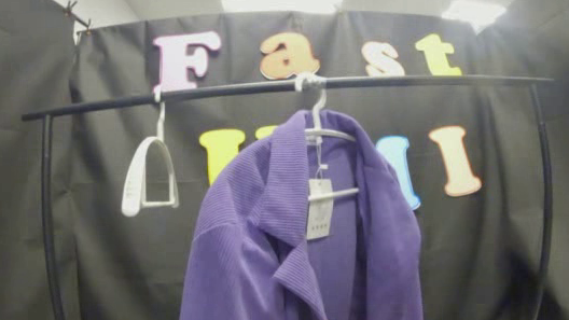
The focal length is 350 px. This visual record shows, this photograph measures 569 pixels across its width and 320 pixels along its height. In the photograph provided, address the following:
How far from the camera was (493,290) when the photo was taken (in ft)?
3.08

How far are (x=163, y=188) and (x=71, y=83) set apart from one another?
590mm

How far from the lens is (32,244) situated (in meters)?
0.80

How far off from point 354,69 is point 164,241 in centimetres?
97.9

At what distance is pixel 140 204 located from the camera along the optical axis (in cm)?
27.7

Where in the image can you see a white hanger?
(317, 128)

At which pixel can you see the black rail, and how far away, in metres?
[282, 86], 0.478 metres

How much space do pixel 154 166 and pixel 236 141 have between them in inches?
11.53

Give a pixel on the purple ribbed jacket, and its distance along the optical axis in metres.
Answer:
[282, 286], 0.344 metres

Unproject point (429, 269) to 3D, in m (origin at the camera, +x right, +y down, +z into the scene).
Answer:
(0.483, 0.392, 0.996)

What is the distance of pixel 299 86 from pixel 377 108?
0.81 m

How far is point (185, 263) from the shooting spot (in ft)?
3.28

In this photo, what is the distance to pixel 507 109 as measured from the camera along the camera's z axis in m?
1.14

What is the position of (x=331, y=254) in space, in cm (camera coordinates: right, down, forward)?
(7.3, 15.6, 48.5)

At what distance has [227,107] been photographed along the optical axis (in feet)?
3.87

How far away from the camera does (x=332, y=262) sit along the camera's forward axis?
1.584ft

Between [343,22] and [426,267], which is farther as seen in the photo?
[343,22]

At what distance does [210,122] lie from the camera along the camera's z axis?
1.16 meters

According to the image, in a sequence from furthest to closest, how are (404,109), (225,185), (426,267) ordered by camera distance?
1. (404,109)
2. (426,267)
3. (225,185)
